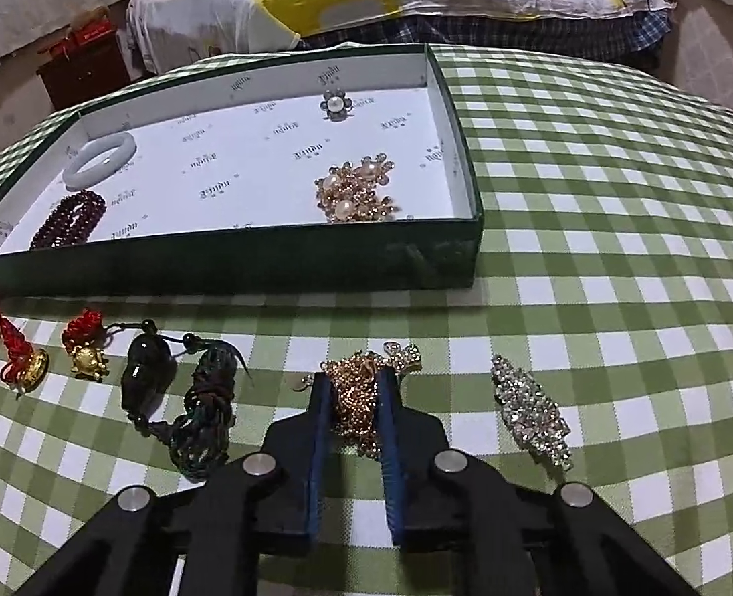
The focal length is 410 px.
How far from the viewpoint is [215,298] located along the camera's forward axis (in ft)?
0.55

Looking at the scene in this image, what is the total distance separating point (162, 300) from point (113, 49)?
2164 mm

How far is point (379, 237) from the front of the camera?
0.447 feet

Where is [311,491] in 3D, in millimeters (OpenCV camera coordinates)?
(-10, 38, 73)

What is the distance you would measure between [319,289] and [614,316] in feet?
0.39

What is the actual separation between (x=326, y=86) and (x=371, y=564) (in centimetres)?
30.5

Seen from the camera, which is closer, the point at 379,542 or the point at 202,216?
the point at 379,542

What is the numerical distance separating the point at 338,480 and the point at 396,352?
48 mm

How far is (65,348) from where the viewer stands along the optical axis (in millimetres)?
155

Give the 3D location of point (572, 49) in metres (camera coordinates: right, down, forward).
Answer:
(0.512, -0.599, 0.778)

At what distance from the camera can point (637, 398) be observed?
0.12 m

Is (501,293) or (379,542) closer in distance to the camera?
(379,542)

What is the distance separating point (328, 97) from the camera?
0.25 meters

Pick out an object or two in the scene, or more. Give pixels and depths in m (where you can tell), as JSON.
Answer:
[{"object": "gold chain", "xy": [356, 382]}, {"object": "crystal brooch", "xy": [530, 410], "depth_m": 0.119}]

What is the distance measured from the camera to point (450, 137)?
0.620 ft

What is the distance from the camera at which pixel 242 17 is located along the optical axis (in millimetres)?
448

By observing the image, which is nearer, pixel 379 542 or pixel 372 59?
pixel 379 542

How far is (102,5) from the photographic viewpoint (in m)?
1.46
